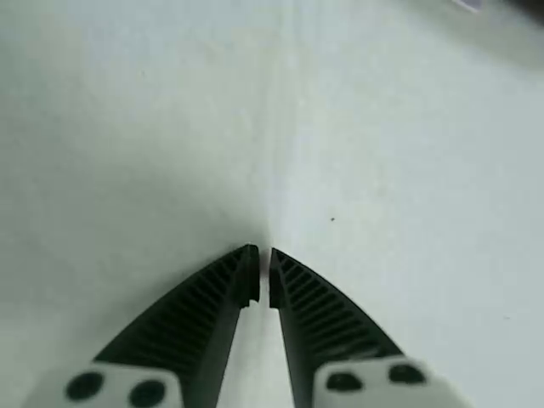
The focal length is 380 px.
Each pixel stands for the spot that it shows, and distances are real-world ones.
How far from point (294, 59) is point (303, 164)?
0.032 meters

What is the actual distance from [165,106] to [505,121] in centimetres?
11.8

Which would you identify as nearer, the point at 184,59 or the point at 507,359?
the point at 184,59

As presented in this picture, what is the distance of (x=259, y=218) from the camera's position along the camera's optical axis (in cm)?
12.5

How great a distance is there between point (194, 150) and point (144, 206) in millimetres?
22

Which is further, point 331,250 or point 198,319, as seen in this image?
point 331,250

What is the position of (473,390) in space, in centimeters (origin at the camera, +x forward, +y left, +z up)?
(16.0, -8.5, -7.9)

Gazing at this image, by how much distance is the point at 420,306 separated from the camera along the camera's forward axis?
14.5 cm

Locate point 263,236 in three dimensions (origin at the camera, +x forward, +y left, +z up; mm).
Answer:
(126, 1, -12)

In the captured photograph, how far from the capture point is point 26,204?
0.350 feet

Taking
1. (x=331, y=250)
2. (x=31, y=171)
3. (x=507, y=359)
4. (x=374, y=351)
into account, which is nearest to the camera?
(x=374, y=351)

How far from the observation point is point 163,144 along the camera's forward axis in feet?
0.374

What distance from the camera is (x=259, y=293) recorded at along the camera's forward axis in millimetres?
128

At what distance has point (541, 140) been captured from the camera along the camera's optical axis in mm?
144

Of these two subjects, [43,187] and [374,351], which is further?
[43,187]

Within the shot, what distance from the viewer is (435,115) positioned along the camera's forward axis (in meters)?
0.132

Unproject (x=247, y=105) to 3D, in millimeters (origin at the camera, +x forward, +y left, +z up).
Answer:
(117, 6, 28)

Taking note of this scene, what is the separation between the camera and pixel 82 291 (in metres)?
0.116

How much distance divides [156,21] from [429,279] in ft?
0.413

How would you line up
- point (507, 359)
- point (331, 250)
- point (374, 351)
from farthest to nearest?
point (507, 359) > point (331, 250) > point (374, 351)

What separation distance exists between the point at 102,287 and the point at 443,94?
127 millimetres

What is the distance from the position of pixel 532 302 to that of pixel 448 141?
3.17 inches

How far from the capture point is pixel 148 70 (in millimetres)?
109
